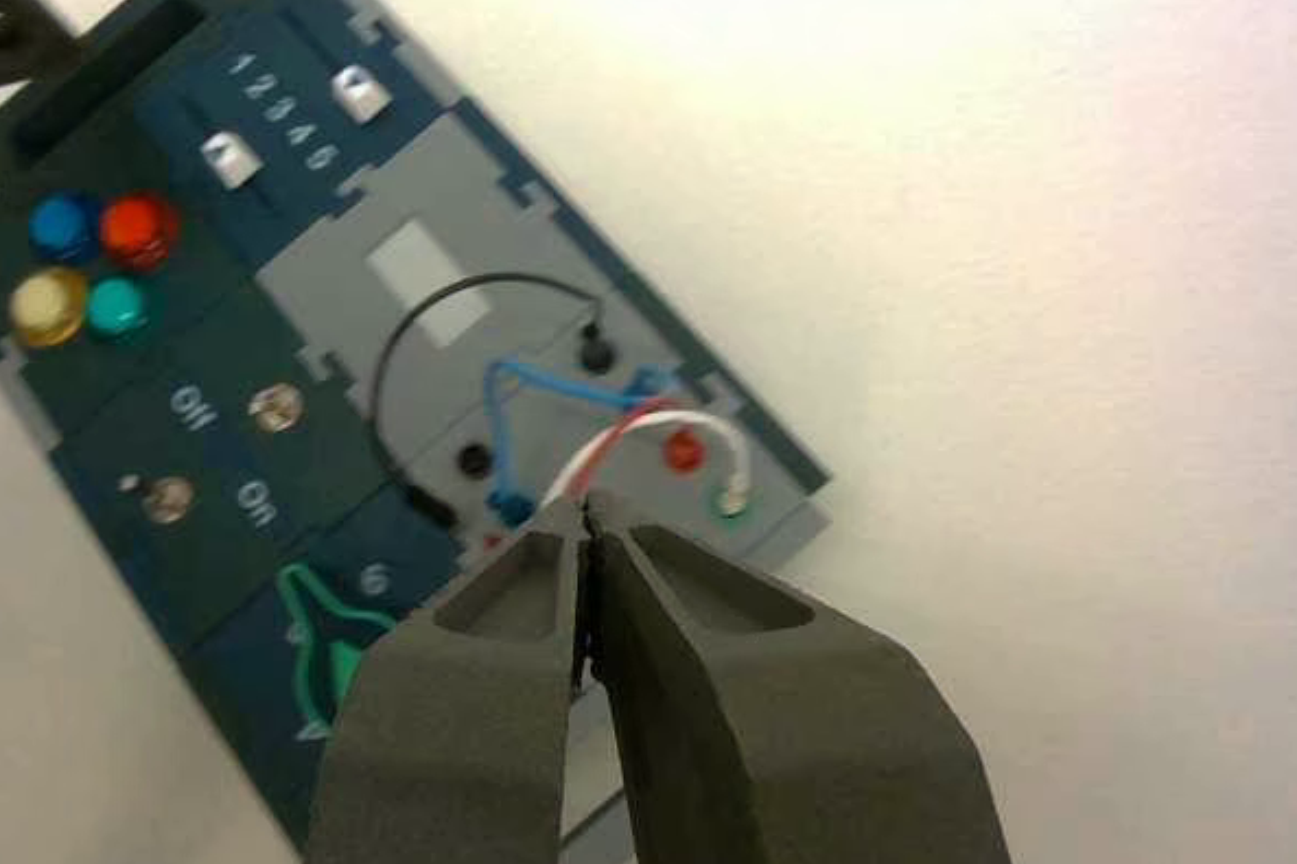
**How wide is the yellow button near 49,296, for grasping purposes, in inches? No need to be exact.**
1

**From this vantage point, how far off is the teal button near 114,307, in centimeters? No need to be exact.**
36

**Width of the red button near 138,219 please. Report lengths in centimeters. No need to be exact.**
3

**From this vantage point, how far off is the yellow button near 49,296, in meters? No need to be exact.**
0.37

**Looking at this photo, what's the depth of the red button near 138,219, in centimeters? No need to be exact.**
37

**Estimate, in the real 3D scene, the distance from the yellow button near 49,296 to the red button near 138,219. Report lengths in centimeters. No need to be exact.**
5

